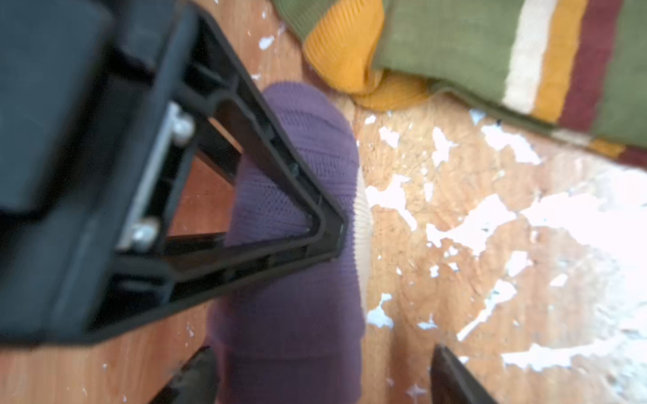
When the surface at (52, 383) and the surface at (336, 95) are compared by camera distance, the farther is the surface at (52, 383).
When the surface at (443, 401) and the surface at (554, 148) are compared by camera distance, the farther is the surface at (554, 148).
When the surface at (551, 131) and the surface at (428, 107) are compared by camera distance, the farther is the surface at (428, 107).
